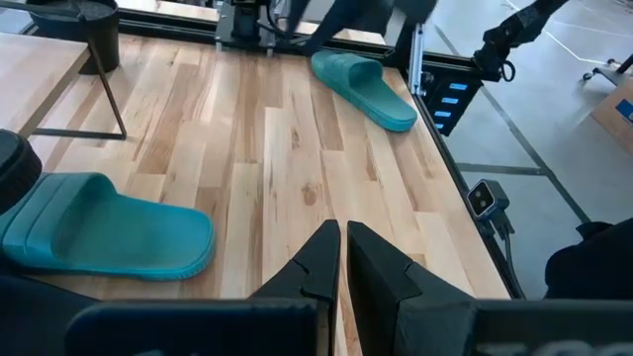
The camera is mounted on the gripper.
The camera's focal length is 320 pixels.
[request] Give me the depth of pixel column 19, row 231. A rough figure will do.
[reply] 297 millimetres
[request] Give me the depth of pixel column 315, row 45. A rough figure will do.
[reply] 735 millimetres
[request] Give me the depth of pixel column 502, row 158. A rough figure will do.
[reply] 1939 millimetres
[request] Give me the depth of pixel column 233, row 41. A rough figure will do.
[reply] 683 millimetres
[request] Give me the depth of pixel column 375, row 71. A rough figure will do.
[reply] 678 millimetres
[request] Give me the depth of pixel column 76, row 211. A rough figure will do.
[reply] 343 millimetres
